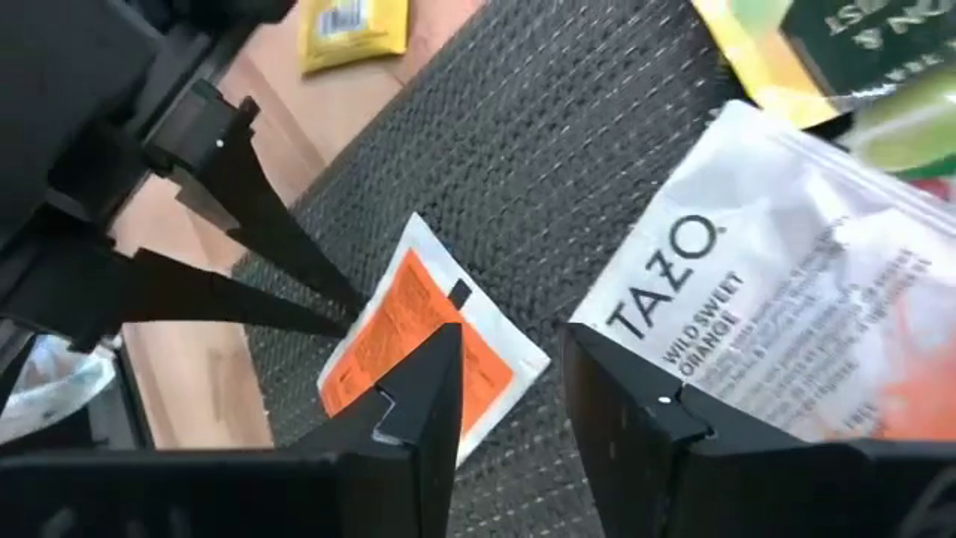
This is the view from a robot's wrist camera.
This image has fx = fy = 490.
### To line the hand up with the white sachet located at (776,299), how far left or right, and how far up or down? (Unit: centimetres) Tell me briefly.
About 5.3 cm to the right and 1.3 cm up.

